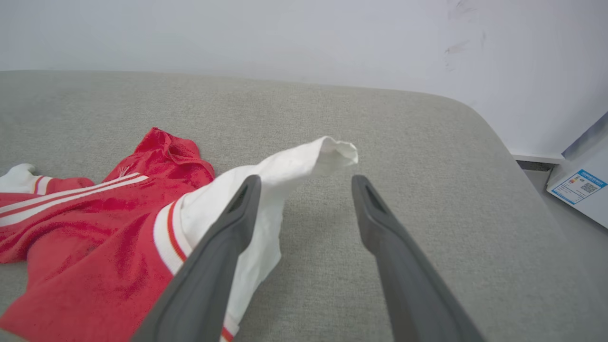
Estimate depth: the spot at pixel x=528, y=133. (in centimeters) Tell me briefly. The spot at pixel x=528, y=133 lies at roughly 65 cm from the camera.
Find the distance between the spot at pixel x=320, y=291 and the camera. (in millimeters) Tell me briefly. Measured from the camera, the spot at pixel x=320, y=291 is 186 mm away.
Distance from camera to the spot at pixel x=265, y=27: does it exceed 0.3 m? Yes.
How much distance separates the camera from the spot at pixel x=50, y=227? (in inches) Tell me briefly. The distance from the camera to the spot at pixel x=50, y=227 is 6 in.
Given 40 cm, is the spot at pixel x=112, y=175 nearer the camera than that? Yes.
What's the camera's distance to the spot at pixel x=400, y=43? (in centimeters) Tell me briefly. Relative to the camera, the spot at pixel x=400, y=43 sits at a depth of 51 cm.
